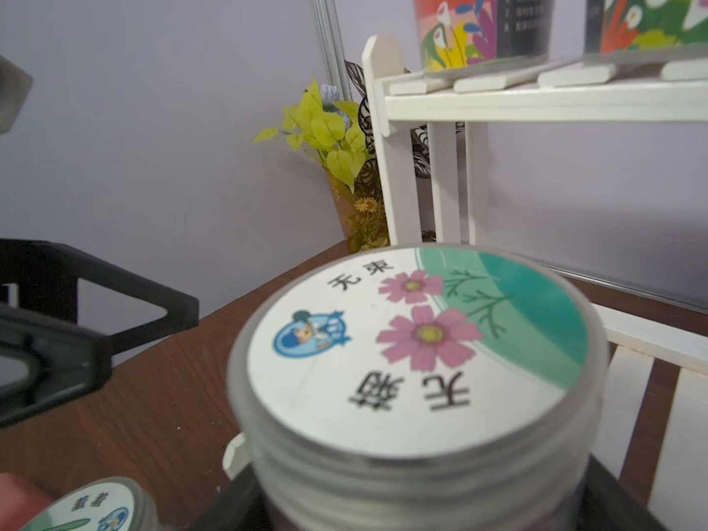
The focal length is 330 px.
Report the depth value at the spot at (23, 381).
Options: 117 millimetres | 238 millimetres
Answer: 117 millimetres
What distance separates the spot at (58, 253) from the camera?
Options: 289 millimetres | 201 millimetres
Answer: 201 millimetres
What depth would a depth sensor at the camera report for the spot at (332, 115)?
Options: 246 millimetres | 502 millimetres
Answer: 502 millimetres
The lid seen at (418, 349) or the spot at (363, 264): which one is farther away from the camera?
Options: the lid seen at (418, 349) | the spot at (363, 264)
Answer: the spot at (363, 264)
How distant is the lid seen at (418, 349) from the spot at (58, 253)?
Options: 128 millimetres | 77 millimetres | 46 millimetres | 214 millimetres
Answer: 214 millimetres
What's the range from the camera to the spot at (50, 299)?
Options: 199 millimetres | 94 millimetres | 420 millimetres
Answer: 199 millimetres
